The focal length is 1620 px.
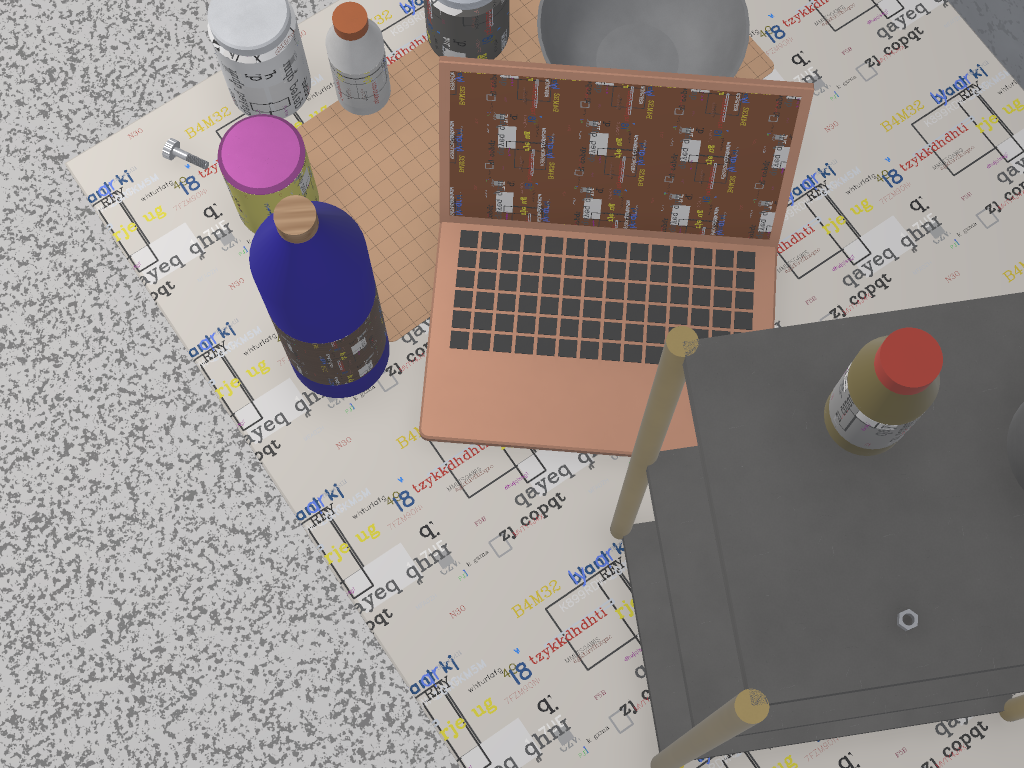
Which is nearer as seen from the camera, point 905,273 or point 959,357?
point 959,357

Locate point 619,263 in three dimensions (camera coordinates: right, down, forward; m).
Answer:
(0.095, -0.107, 1.439)

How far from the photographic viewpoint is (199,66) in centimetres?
223.2

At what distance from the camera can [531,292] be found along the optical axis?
1.431 meters

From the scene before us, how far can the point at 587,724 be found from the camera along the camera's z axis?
4.392ft

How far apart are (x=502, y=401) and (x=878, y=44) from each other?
496mm

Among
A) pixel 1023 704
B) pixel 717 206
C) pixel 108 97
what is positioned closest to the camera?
pixel 1023 704

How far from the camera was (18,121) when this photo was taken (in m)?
2.208

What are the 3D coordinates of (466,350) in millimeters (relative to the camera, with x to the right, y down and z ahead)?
(-40, -29, 1417)

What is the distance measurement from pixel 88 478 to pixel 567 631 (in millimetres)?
922

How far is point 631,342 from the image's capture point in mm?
1419

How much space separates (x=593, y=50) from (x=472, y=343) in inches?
12.18

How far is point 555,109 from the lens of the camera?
133.6cm

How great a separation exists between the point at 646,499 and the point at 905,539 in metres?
0.545

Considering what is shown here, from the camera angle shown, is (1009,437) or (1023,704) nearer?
(1009,437)

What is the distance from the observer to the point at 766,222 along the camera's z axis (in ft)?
4.660

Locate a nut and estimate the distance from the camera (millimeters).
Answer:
(911,615), 841 millimeters

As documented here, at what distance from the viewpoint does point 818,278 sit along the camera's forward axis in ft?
4.757
